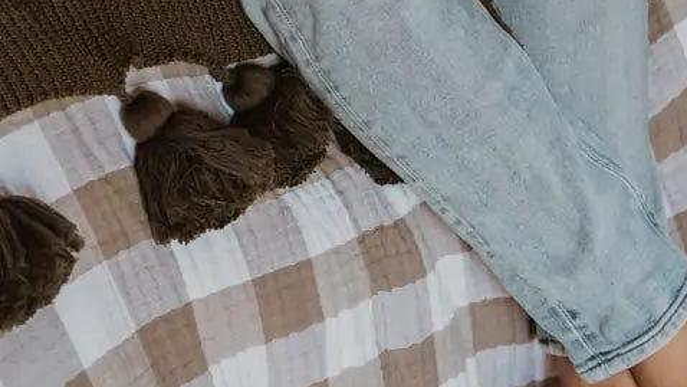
**Question:** Between the brown tassel at pixel [193, 167] and point [36, 127], what's the distance? Give it in m. Roughly is fine. Number only.
**Answer:** 0.1

**Question:** camera to the brown tassel at pixel [193, 167] distance pls
Give it in m. Roughly is fine. Number only.
**Answer:** 1.3

**Question:** Point [418, 94]: more than 1 meter from the lens or not? Reply YES or NO.
**Answer:** YES.

**Question:** What depth would a depth sensor at the camera report for point [98, 9]? Give it in m. Roughly is fine. Number only.
**Answer:** 1.3

**Question:** Kindly provide the distance between point [418, 94] and point [98, 9]. Give it in m. Roughly is fine. Number only.
**Answer:** 0.2

**Question:** Looking at this photo, what's the depth of point [36, 127]? Give it in m. Roughly is fine. Number only.
**Answer:** 1.3

**Question:** Camera-to-point [585, 176] range? Give it in m. Roughly is fine. Number only.
**Answer:** 1.4

